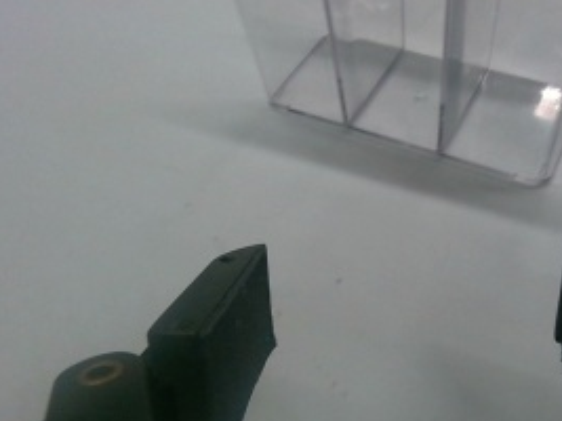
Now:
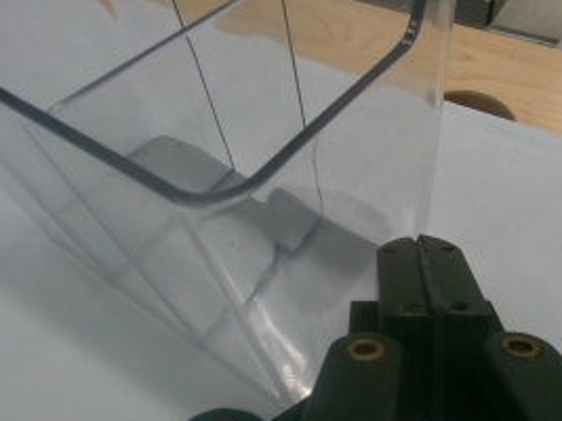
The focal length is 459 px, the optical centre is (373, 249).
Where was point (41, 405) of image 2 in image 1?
[93, 119]
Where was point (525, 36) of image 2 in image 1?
out of view
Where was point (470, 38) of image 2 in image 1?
out of view
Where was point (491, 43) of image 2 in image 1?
out of view
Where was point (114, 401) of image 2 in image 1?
[136, 112]
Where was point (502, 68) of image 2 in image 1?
out of view
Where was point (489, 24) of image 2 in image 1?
out of view
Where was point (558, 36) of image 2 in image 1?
out of view
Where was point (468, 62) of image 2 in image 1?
out of view
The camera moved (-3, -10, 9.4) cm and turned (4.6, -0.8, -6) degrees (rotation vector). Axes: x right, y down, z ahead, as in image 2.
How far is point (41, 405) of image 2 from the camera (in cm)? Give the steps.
Match in image 1: (93, 119)
Lens distortion: small
Without the rotation = (93, 119) rotated by (-4.6, 0.8, 6) degrees = (120, 132)
Shift in y = 132 - 405 = -273 px
Pixels from centre = 132 - 249 = -117 px
Depth = (focal length * move down - pixels from centre * move ahead) / shift = (459 * (-10) - (-117) * 9.4) / (-273) = (-4590 - (-1099.8)) / (-273) = -3490.2 / (-273) = 12.8 cm
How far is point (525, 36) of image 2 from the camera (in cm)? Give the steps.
Match in image 1: out of view, so can't triangulate
Depth by eye ~ 133.4 cm
